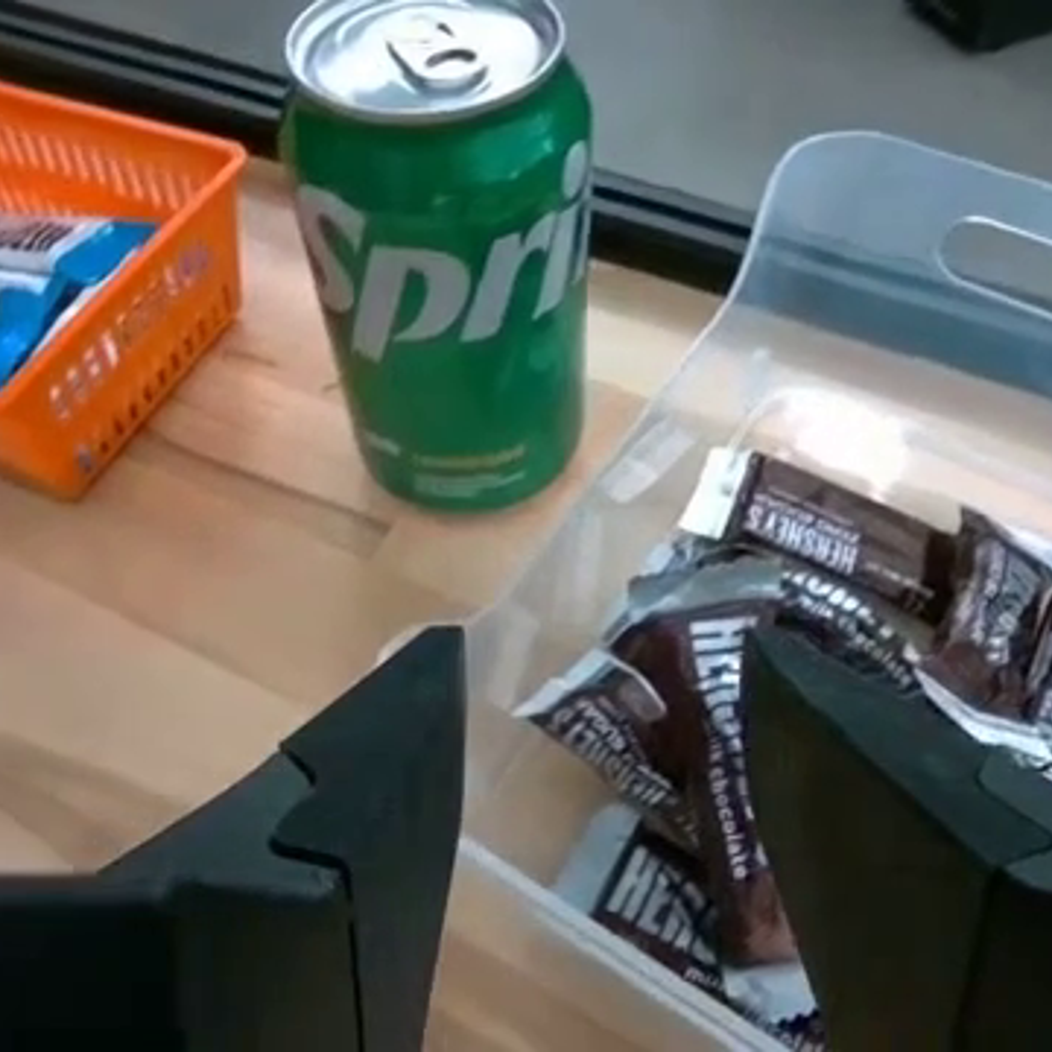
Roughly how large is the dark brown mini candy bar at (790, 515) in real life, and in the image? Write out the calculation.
Real span ~ 6.6 cm
Opposite edges: (701, 483), (945, 573)
Apparent span = sqrt((945 - 701)**2 + (573 - 483)**2) = 260 px
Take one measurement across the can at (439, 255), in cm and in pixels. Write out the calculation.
Real span ~ 6.0 cm
Opposite edges: (308, 255), (585, 255)
Apparent span = 585 - 308 = 277 px
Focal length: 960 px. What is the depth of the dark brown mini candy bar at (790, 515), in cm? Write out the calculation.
Distance = focal length * real span / apparent span = 960 * 6.6 / 260 = 24.4 cm
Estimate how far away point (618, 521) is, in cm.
25.6
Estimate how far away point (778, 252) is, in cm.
24.7
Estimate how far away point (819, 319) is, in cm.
30.2
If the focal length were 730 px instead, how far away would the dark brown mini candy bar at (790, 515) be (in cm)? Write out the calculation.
Distance = focal length * real span / apparent span = 730 * 6.6 / 260 = 18.5 cm
